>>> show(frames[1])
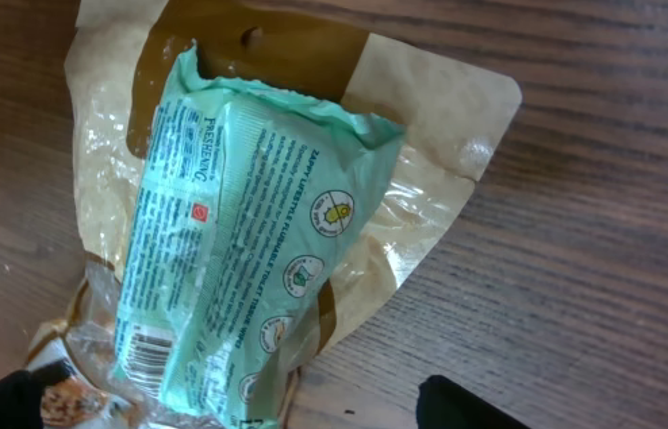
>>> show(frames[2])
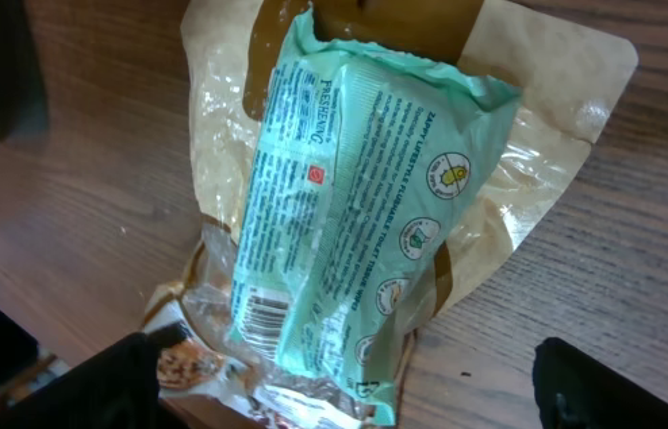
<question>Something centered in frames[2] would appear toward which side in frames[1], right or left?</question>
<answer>Left</answer>
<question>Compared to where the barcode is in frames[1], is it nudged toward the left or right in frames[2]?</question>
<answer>Right</answer>
